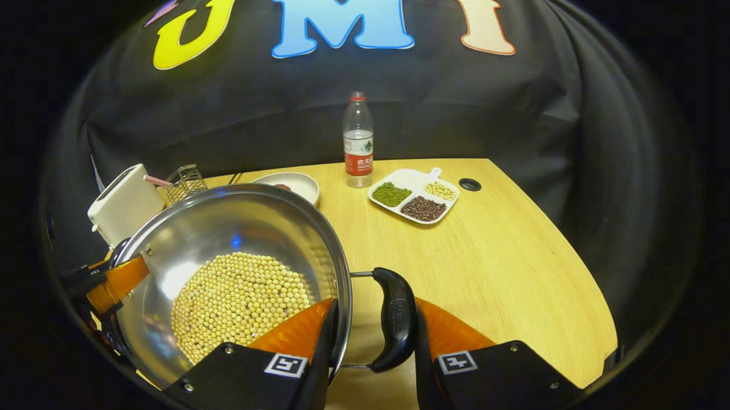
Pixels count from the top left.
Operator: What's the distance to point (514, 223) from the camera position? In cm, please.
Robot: 36.2 cm.
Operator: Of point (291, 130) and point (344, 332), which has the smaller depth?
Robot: Point (344, 332).
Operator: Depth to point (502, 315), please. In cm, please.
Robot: 21.8 cm.
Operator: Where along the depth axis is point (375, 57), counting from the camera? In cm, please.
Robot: 41.8 cm.
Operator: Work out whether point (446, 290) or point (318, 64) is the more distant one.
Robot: Point (318, 64).
